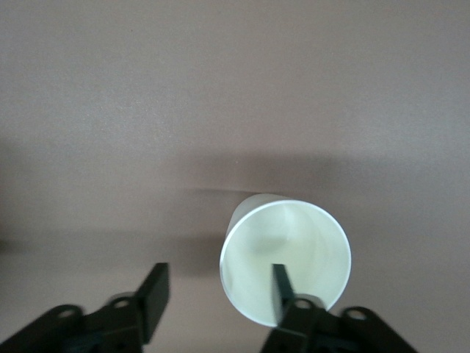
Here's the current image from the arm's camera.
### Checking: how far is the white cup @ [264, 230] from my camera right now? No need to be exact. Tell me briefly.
The distance from the camera to the white cup @ [264, 230] is 24 centimeters.

